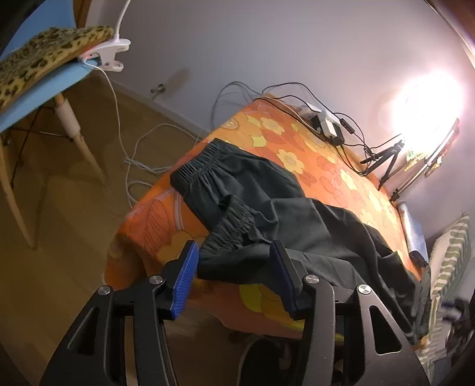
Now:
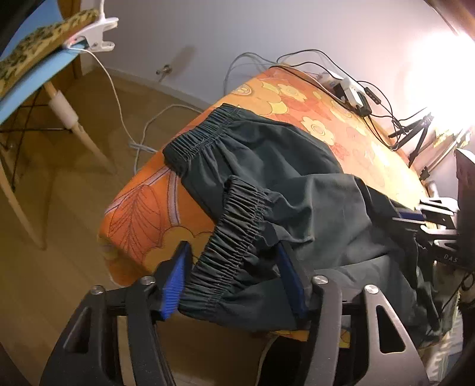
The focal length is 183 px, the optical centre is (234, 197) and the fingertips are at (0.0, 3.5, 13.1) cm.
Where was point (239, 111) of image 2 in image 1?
[227, 146]
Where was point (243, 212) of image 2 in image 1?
[233, 222]
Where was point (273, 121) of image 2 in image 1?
[253, 155]
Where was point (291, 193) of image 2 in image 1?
[264, 211]
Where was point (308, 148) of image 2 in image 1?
[278, 178]
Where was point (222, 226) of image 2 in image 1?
[217, 232]
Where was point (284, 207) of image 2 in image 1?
[263, 221]
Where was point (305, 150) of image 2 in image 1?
[276, 179]
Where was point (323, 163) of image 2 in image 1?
[288, 189]
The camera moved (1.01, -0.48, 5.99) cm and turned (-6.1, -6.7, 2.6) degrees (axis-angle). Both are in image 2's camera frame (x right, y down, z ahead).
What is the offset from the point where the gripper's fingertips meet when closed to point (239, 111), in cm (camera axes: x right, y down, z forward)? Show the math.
Same point in image 1: (227, 146)
Lens distortion: too large to triangulate
Depth by eye ≈ 19.5 cm
Right of the camera ≈ 0.5 cm
Down from the camera ≈ -9.9 cm
From the fingertips = (right, down, depth) - fingertips = (0.5, -9.9, 19.5) - (0.0, 3.5, 13.1) = (0.5, -13.4, 6.4) cm
Would the fingertips close on that exact spot? no
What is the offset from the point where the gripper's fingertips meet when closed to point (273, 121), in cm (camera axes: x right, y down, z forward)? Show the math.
Same point in image 1: (253, 155)
Lens distortion: too large to triangulate
Depth by eye ≈ 18.9 cm
Right of the camera ≈ 4.4 cm
Down from the camera ≈ -8.5 cm
From the fingertips = (right, down, depth) - fingertips = (4.4, -8.5, 18.9) - (0.0, 3.5, 13.1) = (4.4, -12.0, 5.8) cm
Would the fingertips close on that exact spot? no
